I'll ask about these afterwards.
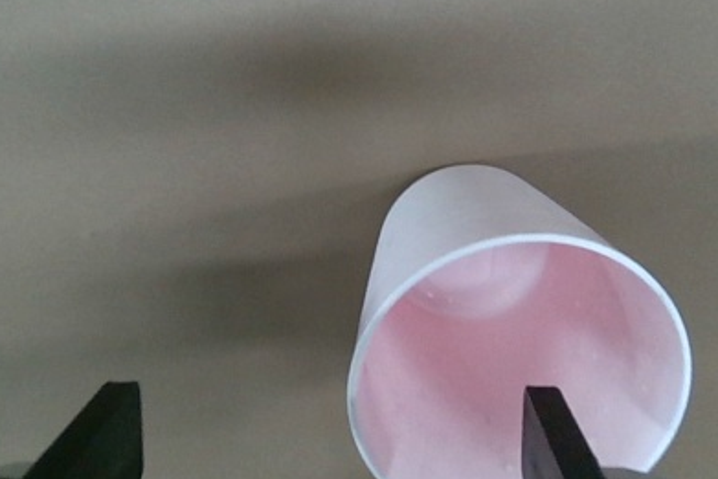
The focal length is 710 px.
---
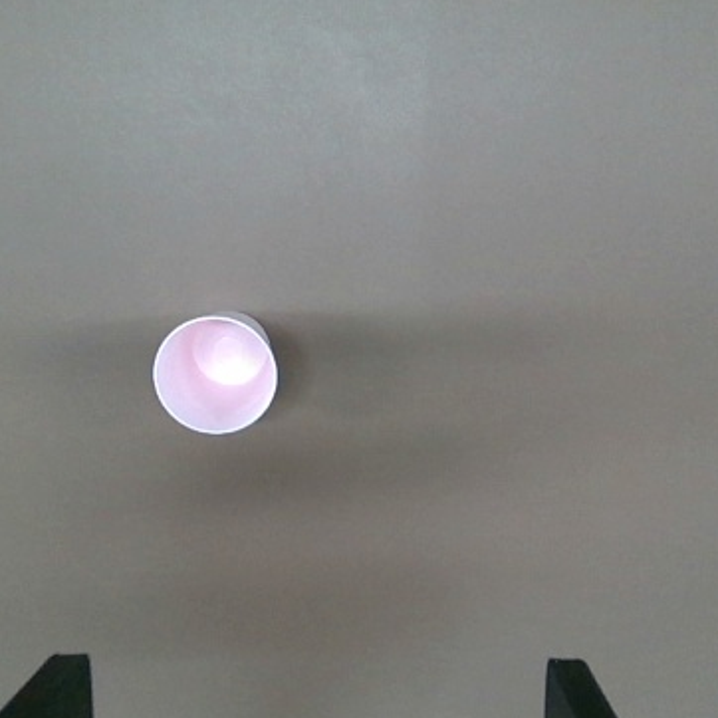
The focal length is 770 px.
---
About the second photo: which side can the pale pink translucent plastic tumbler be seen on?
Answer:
left
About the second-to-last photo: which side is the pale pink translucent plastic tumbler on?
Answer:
right
